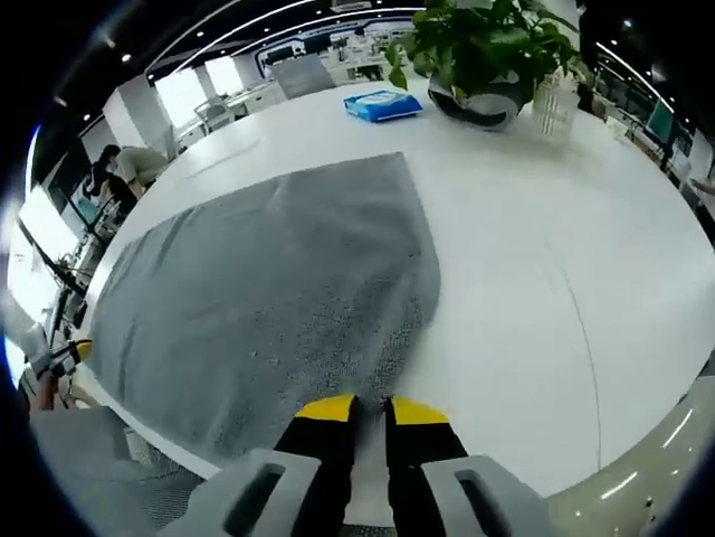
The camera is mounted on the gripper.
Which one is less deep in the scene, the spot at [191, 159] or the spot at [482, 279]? the spot at [482, 279]
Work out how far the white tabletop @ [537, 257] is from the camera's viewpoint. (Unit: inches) 6.4 in
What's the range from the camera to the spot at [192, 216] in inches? 12.2 in
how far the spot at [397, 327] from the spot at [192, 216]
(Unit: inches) 15.1 in
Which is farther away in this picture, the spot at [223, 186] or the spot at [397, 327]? the spot at [223, 186]
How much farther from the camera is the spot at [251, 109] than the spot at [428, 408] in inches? 70.7 in
